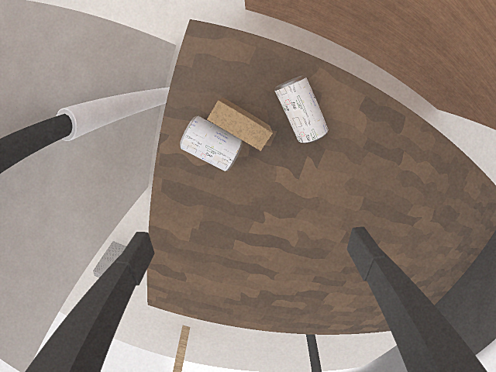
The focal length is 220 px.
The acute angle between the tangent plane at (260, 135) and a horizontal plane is 0 deg.
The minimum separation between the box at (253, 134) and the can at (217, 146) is 7 millimeters.
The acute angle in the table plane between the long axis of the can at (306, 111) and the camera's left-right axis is 63 deg.
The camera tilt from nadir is 27 deg.
